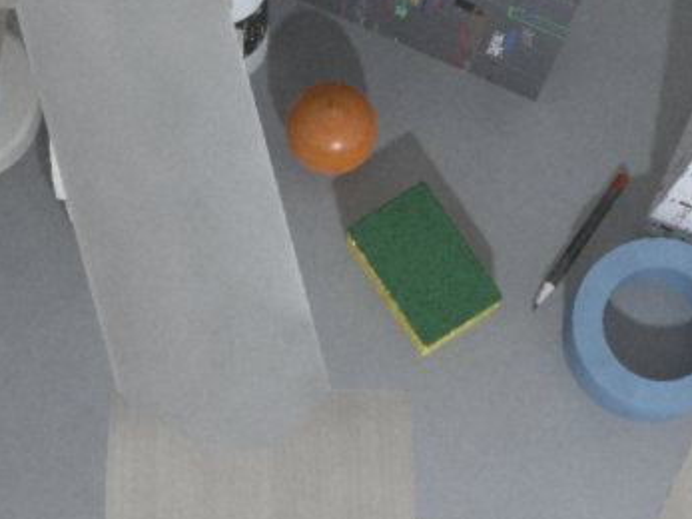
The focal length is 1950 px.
Prompt: What depth does the camera see the spot at pixel (208,472) at (m)? Just the number.
Response: 0.70

Prompt: What distance is the sponge at pixel (423,268) from the camera at (m)? Just the number.
Response: 1.28

Prompt: I want to know how far the spot at pixel (509,144) is from the camera. (in m) Just the number.
Response: 1.34

Prompt: Which is closest to the camera between the spot at pixel (282,504) and the spot at pixel (493,56)?
Response: spot at pixel (282,504)

Prompt: Where along the depth axis is the spot at pixel (573,260), counting from the camera (m)? Just the number.
Response: 1.32

Prompt: Checking: how far is the sponge at pixel (423,268) from the spot at pixel (208,472) (m)? Just the number.
Response: 0.59

Prompt: If you stretched a string from the spot at pixel (282,504) straight to the spot at pixel (493,56), how long would it be (m)? Just the number.
Response: 0.66

